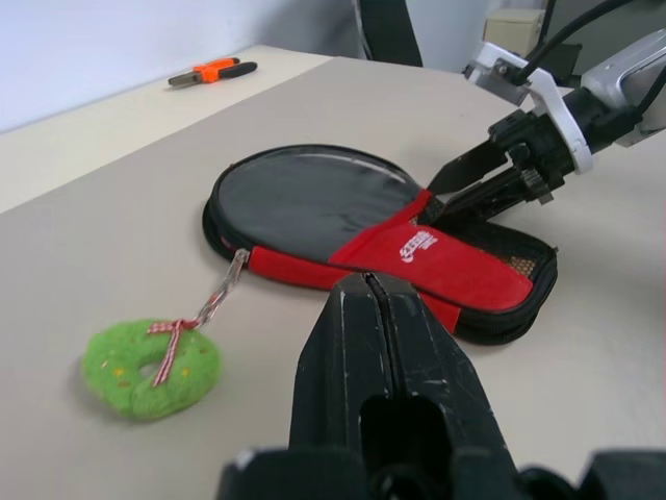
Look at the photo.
What depth does the camera see the point at column 273, row 54 at? Reply in plain English. That's 78.0 centimeters.
Where along the depth axis is the point at column 126, row 292, counting from the camera? Reply in plain English. I'd say 28.5 centimeters.
I need to know if the point at column 70, row 205 is closer than 16 centimeters to the camera. No
